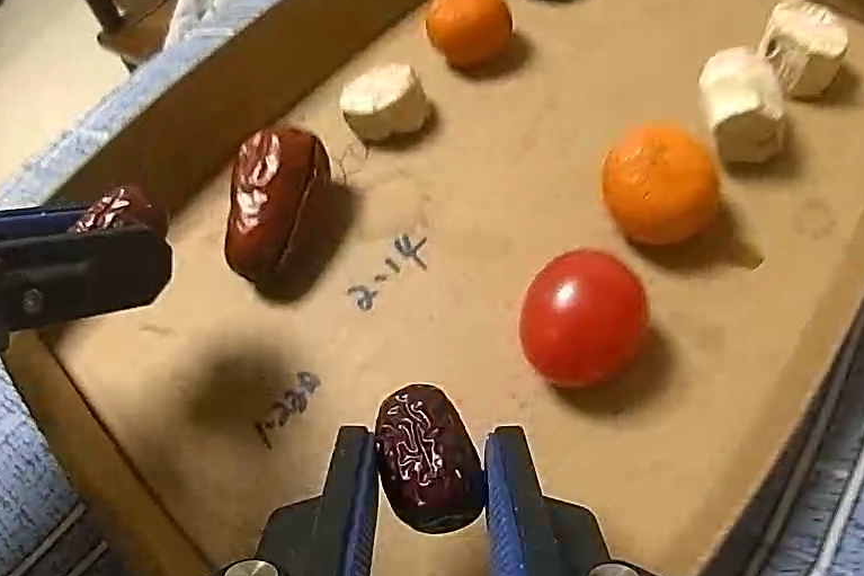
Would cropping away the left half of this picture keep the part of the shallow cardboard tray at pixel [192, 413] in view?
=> No.
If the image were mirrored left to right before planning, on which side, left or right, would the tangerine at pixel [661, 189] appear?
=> Left.
